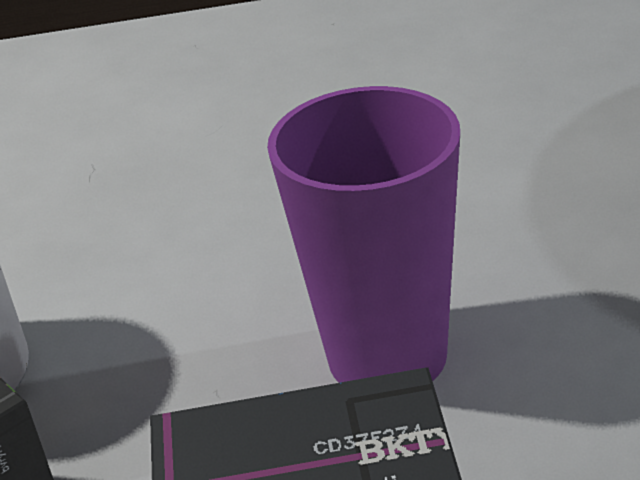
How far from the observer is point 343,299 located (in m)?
0.450

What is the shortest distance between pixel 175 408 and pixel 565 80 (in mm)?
290

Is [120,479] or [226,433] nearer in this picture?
[226,433]

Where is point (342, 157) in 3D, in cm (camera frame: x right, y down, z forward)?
(0.9, -3.1, 47.6)

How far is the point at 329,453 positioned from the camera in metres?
0.279

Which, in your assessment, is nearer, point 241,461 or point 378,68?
point 241,461

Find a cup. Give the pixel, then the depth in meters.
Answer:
(373, 230), 0.423 meters

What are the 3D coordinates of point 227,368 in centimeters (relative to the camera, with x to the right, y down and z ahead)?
(-3.7, 5.2, 50.6)

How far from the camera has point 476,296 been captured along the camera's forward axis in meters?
0.524

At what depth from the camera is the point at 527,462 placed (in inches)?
17.62

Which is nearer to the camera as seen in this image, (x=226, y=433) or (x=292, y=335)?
(x=226, y=433)

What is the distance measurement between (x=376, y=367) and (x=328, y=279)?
45mm

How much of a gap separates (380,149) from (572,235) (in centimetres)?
12.0

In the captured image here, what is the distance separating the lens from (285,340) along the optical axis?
0.516m

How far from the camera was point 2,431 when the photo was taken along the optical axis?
1.285ft

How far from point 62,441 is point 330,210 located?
5.87 inches

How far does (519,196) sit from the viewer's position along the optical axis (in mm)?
578

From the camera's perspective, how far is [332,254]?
1.429 feet
